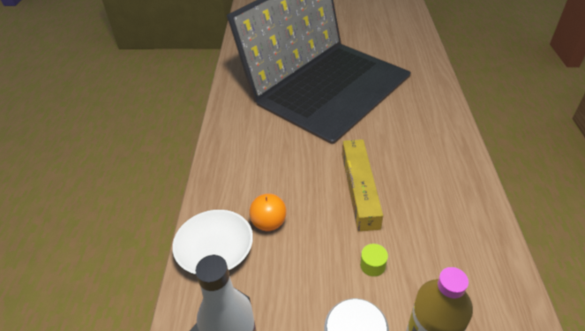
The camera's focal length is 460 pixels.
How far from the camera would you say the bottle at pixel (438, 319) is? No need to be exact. 20 inches.
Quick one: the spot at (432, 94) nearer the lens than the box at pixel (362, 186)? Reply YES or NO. NO.
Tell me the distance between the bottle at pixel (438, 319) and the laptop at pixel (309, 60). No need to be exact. 28 inches.
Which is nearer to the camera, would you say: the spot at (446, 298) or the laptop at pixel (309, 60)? The spot at (446, 298).
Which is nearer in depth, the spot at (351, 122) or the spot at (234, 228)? The spot at (234, 228).
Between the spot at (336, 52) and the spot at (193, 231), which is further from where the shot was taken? The spot at (336, 52).
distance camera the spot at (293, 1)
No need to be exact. 39 inches.
